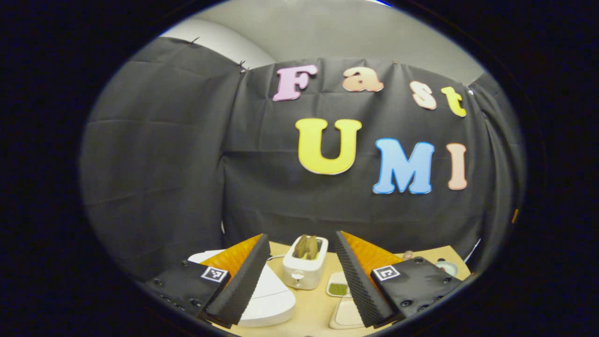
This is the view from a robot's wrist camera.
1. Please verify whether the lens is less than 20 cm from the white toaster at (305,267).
Nope
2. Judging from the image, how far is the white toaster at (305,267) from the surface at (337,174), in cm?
51.3 cm
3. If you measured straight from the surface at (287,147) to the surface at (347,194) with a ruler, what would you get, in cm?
42.9 cm
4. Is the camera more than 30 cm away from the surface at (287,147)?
Yep
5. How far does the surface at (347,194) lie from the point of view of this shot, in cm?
72.7 cm
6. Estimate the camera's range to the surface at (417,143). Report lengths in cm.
59.7 cm
